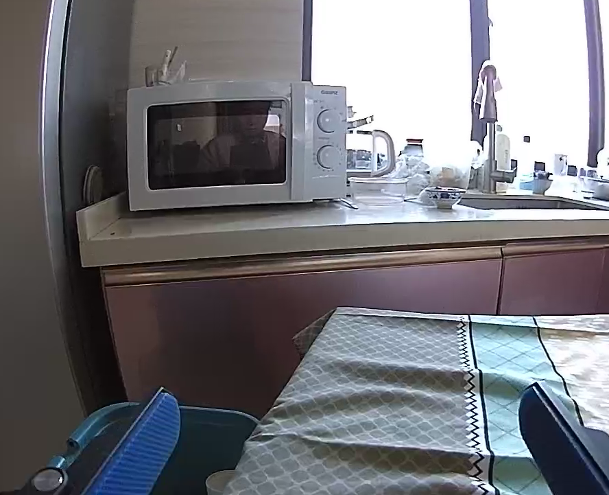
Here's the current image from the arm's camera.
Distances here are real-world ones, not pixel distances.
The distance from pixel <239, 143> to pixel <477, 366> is 616 mm.
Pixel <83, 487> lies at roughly 66 mm from the camera.
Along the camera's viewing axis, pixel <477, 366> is 375 mm out.
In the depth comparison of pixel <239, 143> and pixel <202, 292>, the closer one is pixel <202, 292>.
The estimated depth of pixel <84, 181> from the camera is 658 mm.
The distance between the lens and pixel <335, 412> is 315 mm.
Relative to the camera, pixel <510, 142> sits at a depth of 1317 mm.
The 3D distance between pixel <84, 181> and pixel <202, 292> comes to 289 mm.
